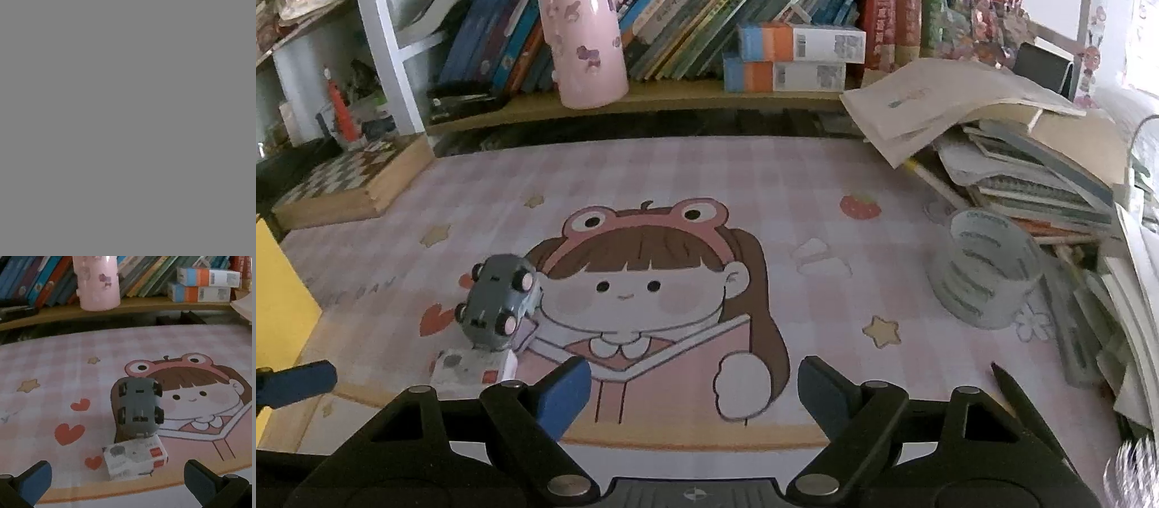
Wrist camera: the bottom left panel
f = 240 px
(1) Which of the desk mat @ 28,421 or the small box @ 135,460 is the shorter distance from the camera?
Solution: small box
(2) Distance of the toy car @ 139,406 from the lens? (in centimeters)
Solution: 20.8
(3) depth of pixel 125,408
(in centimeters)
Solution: 20.8
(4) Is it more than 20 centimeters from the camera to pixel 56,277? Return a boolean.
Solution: true
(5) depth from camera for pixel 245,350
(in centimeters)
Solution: 37.7
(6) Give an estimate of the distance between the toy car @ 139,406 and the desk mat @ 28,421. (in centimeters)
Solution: 13.6
